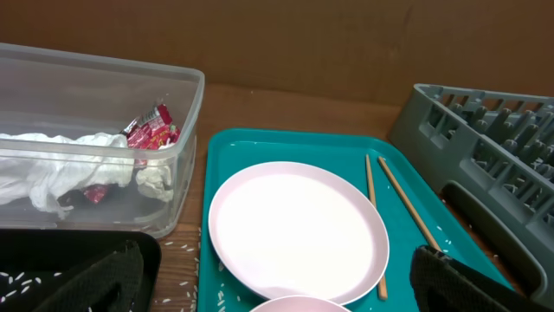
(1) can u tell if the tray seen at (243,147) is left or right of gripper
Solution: Left
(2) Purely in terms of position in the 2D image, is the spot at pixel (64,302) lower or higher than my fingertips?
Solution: Lower
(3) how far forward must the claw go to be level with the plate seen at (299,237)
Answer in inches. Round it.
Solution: 6 inches
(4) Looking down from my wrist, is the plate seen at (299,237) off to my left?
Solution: No
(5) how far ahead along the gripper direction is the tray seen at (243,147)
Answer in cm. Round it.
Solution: 31 centimeters
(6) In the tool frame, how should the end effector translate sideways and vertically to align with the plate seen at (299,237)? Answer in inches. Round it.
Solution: Right 1 inch, then down 5 inches
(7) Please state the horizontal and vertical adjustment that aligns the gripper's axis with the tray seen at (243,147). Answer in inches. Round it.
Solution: Left 2 inches, down 4 inches
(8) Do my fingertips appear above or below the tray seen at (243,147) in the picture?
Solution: Below
